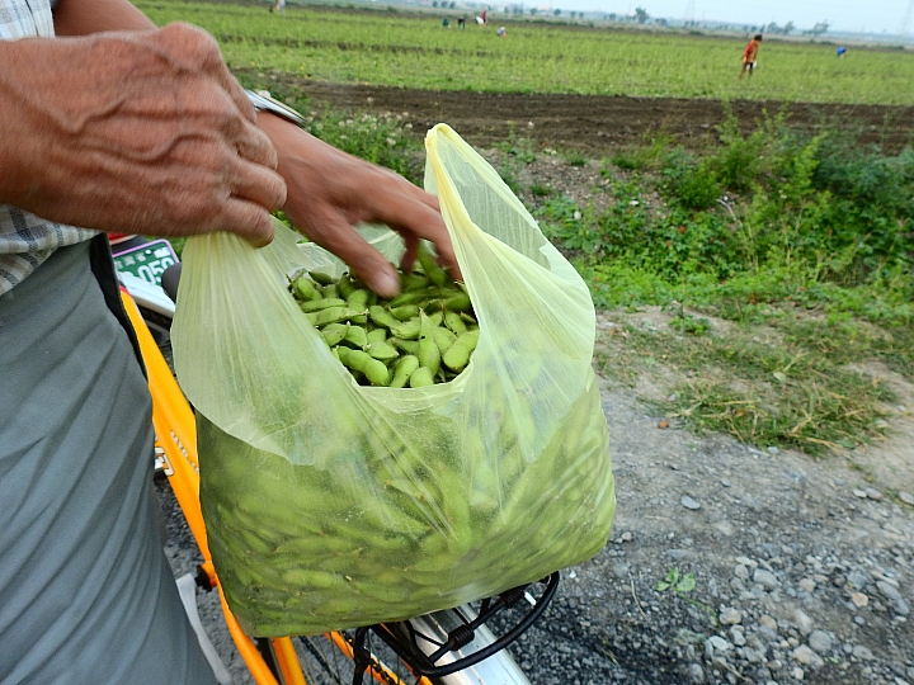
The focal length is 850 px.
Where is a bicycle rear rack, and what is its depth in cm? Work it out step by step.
Pixel: (457, 632)
Edges: (356, 665), (551, 599)
Span in the image = √((551 - 356)² + (665 - 599)²) = 206 px
True span ≈ 15.0 cm
Depth = focal length × true span / span in the image = 850 × 15.0 / 206 = 61.9 cm
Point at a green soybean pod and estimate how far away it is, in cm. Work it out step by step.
Pixel: (428, 346)
Edges: (423, 312), (433, 376)
Span in the image = √((433 - 423)² + (376 - 312)²) = 65 px
True span ≈ 4.4 cm
Depth = focal length × true span / span in the image = 850 × 4.4 / 65 = 57.5 cm
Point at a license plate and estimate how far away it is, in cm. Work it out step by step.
Pixel: (147, 260)
Edges: (114, 267), (177, 255)
Span in the image = √((177 - 114)² + (267 - 255)²) = 64 px
True span ≈ 10.1 cm
Depth = focal length × true span / span in the image = 850 × 10.1 / 64 = 134.1 cm
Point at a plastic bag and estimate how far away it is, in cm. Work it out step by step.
Pixel: (390, 452)
Edges: (203, 513), (592, 334)
Span in the image = √((592 - 203)² + (513 - 334)²) = 428 px
True span ≈ 27.5 cm
Depth = focal length × true span / span in the image = 850 × 27.5 / 428 = 54.6 cm
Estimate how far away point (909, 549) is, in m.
1.25
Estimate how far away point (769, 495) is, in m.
1.37
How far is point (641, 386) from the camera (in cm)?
171.8
